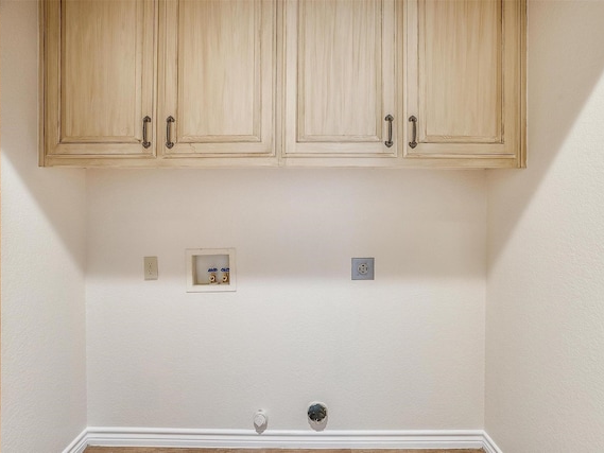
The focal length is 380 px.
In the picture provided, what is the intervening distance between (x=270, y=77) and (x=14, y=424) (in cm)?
163

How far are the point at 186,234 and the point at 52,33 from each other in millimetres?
970

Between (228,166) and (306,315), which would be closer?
(228,166)

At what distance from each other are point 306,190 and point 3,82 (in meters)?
1.23

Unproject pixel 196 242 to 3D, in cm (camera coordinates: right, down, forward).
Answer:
(-51, 8, 186)

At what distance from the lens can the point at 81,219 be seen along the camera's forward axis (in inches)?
72.2

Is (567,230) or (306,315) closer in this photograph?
(567,230)

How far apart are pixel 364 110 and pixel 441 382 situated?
1.37m

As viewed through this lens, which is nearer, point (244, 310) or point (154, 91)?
point (154, 91)

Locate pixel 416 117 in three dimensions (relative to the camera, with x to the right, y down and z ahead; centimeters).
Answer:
(45, -43, 148)

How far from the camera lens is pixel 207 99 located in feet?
4.91

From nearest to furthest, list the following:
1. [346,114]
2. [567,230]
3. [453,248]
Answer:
[567,230]
[346,114]
[453,248]

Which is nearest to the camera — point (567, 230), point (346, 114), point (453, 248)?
point (567, 230)

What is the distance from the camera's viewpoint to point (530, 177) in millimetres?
1478

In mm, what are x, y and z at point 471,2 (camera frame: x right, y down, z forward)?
(670, -883, 1486)

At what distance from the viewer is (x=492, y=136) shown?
1492 millimetres

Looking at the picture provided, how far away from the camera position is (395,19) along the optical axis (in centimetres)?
148

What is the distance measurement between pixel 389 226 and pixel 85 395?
1.71m

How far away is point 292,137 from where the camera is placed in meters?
1.49

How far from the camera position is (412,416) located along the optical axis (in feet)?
6.16

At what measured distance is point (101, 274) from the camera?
1878 millimetres

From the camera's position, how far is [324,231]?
186 centimetres

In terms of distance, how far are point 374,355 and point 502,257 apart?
30.1 inches
